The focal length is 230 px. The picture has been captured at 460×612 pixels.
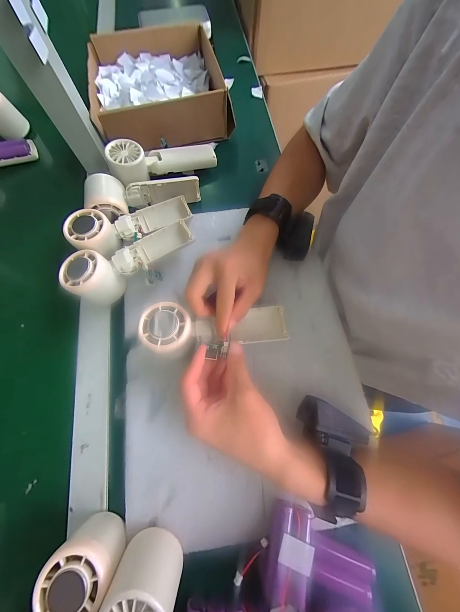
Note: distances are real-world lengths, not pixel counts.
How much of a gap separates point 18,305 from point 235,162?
74.0 centimetres

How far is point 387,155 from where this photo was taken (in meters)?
0.207

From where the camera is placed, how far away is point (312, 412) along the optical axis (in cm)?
22.5

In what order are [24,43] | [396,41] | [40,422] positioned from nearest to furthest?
[396,41] → [24,43] → [40,422]

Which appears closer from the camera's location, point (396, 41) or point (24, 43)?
point (396, 41)

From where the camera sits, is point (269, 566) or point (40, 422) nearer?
point (269, 566)

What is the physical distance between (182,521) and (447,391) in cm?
28.9

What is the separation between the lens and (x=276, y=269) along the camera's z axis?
31.7 cm

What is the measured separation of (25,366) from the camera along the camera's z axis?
2.295ft

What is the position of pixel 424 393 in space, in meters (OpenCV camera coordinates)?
(0.203, 0.091, 0.236)

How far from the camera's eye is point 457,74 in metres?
0.158

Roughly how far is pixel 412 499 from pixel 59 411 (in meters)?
0.891

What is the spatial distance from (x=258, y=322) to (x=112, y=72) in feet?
1.605

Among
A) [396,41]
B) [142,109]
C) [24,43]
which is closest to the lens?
[396,41]

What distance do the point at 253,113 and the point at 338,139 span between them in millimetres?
247

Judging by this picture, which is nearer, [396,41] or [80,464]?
[396,41]

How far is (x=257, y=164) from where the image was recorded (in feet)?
1.289

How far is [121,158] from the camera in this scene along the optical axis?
32.0 centimetres

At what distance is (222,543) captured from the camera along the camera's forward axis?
0.734 feet

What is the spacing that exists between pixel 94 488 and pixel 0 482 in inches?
23.42

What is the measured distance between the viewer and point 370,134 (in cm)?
22.5

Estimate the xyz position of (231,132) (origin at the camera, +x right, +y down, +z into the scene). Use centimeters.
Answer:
(0.2, -31.1, 40.2)

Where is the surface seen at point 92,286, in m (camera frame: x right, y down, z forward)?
(-0.163, -0.024, 0.267)
